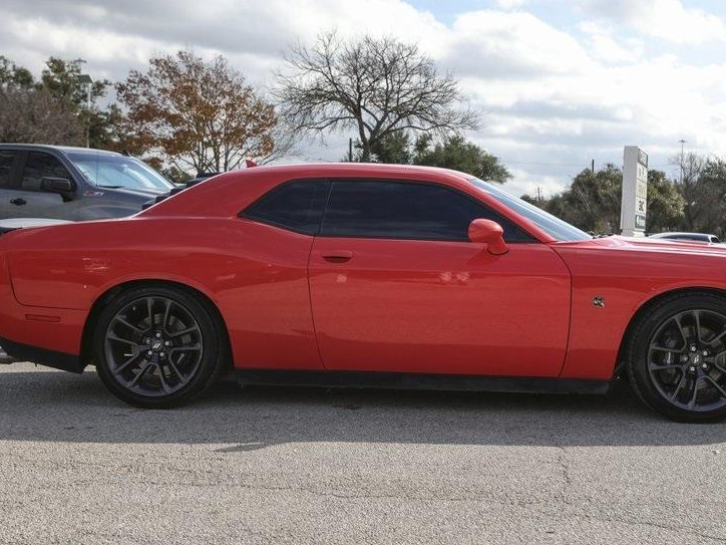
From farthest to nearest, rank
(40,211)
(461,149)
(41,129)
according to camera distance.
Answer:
(461,149)
(41,129)
(40,211)

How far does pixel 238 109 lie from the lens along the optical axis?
39796 mm

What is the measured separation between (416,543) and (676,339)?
253cm

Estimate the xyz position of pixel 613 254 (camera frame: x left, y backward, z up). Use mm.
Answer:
(-1408, -5338, 101)

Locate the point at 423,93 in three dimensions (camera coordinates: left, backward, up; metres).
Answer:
(-2.68, -42.15, 7.90)

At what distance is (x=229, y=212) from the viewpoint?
5692 mm

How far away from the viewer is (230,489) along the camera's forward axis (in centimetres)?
405

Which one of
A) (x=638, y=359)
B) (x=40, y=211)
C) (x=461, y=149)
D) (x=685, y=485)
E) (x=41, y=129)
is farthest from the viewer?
(x=461, y=149)

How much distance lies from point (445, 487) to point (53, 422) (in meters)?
2.38

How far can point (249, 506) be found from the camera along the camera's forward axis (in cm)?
383

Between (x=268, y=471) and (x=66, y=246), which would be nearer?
(x=268, y=471)

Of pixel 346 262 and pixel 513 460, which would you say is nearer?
pixel 513 460

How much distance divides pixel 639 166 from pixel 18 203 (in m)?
12.6

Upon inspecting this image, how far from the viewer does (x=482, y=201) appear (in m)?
5.48

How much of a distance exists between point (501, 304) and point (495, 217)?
1.74ft

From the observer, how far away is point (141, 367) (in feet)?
18.5

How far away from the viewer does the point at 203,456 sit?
15.1 ft

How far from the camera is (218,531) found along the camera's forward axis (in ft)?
11.6

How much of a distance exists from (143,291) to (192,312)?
315 millimetres

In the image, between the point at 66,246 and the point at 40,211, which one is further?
the point at 40,211

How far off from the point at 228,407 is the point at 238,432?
2.02 feet

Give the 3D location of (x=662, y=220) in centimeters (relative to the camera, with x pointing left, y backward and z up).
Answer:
(-2209, -6979, 384)

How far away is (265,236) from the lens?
18.2ft
